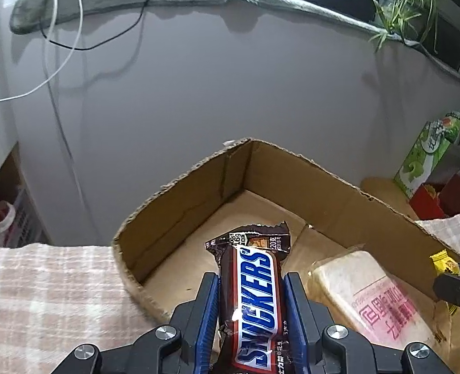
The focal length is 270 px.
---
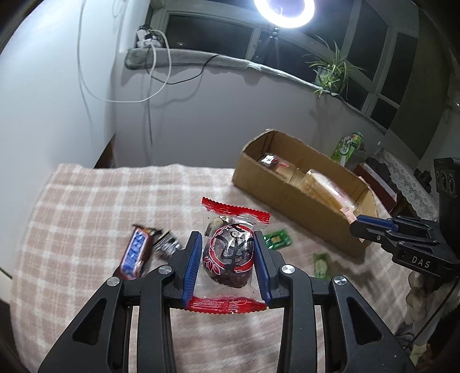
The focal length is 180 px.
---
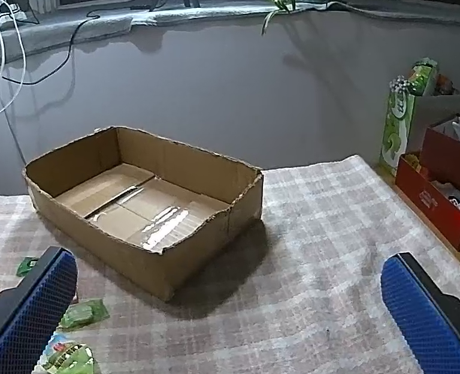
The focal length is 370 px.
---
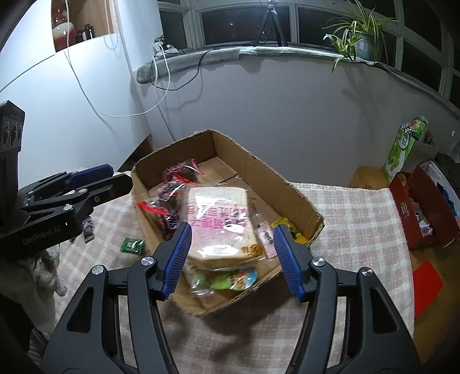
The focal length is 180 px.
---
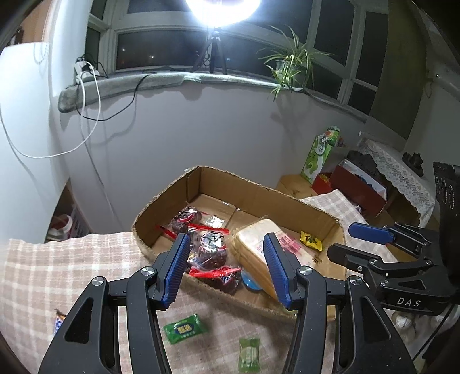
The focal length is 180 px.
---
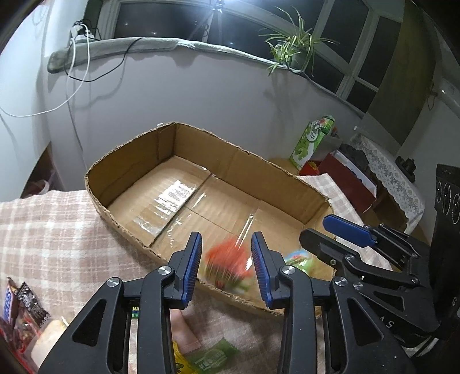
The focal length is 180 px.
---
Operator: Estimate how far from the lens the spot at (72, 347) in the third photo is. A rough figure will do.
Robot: approximately 25 cm
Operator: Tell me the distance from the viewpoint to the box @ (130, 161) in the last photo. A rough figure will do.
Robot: approximately 19 cm
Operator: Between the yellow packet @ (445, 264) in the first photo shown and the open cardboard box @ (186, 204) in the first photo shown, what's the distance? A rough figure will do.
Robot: approximately 20 cm
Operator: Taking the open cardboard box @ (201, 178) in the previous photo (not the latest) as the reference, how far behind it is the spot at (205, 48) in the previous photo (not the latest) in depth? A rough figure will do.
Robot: approximately 15 cm
